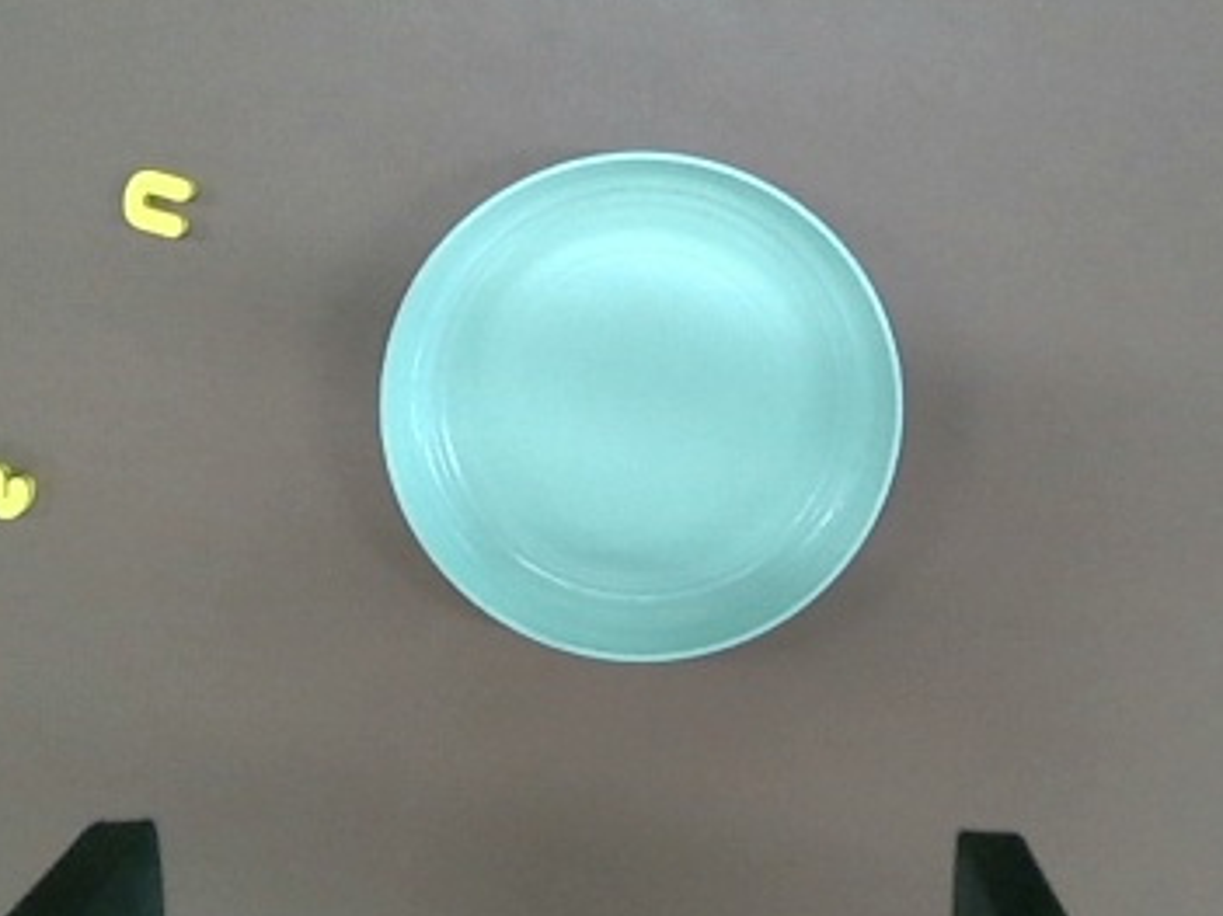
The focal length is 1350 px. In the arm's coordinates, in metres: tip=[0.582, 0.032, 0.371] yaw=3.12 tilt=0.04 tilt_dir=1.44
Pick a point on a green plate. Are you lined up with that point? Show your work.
Green plate: pixel (642, 405)
Spot straight below the gripper: (628, 376)
Gap right in the image ≈ 0.005 m
Gap up in the image ≈ -0.012 m
Image right, in the arm's axes = (cos(yaw), sin(yaw)) = (cos(3.12), sin(3.12)) = (-1.000, 0.022)
Image up, in the arm's axes = (-sin(yaw), cos(yaw)) = (-0.022, -1.000)
Move = gap right · image right + gap up · image up = 0.005 · (-1.000, 0.022) + (-0.012) · (-0.022, -1.000) = (-0.005, 0.012) m
New position = tip + move = (0.582, 0.032) + (-0.005, 0.012) = (0.577, 0.044) m
Length of the move = √((-0.005)² + 0.012²) = 0.013 m
Lined up (within 0.02 m)? 0.013 < 0.02, so yes
